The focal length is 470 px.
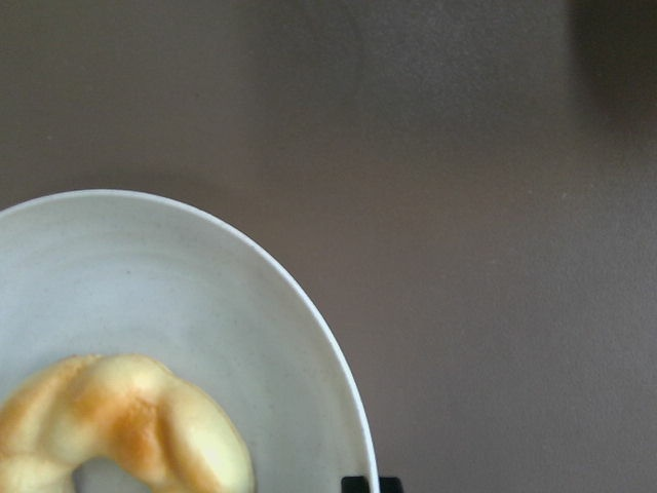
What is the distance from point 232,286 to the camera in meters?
0.164

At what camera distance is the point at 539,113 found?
160 millimetres

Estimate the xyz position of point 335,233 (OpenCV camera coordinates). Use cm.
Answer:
(0.2, -0.4, 16.9)

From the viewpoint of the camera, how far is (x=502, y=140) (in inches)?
6.36

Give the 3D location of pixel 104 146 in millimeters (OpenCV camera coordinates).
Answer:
(-87, -38, 183)

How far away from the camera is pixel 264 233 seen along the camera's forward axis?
172 millimetres

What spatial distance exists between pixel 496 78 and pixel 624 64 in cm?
4.1

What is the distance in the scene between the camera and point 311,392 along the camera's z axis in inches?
6.18

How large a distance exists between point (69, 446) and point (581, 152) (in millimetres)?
186

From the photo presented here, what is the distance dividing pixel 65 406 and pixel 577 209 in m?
0.174

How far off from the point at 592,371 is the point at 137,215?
16.1 cm

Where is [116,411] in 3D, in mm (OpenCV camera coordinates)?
(-63, 49, 141)

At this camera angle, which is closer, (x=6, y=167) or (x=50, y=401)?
(x=50, y=401)

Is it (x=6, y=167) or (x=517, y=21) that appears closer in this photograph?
(x=517, y=21)

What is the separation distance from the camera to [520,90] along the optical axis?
16.1 cm

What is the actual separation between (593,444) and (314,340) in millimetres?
97

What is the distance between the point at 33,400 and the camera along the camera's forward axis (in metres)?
0.145

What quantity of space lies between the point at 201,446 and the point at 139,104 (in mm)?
125

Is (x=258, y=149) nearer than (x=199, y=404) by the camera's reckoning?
No

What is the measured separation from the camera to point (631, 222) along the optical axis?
0.508 ft

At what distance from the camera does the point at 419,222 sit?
0.540ft
